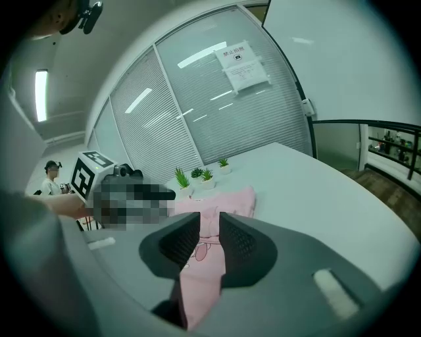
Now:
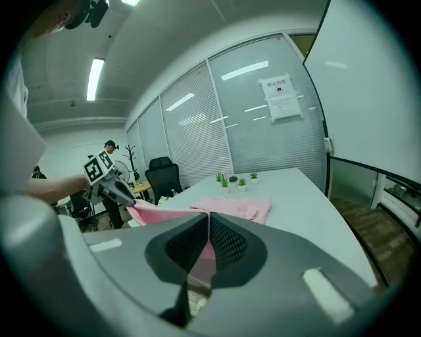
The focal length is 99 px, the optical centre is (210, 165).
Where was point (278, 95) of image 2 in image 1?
[238, 63]
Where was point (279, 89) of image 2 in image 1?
[237, 57]
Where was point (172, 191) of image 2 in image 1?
hidden
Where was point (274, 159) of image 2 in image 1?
[247, 138]
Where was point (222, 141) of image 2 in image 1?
[182, 131]
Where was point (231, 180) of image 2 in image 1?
[194, 175]
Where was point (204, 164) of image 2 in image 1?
[168, 163]
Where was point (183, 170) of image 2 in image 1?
[147, 175]
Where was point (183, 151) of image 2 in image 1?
[143, 153]
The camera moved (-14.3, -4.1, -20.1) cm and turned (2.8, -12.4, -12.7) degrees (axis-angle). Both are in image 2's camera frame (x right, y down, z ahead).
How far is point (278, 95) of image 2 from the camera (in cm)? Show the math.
Match in image 1: (238, 63)
Lens distortion: too large to triangulate
Depth ≈ 76.7 cm
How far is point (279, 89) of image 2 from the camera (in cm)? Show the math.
Match in image 1: (237, 57)
Lens distortion: too large to triangulate
Depth ≈ 74.4 cm
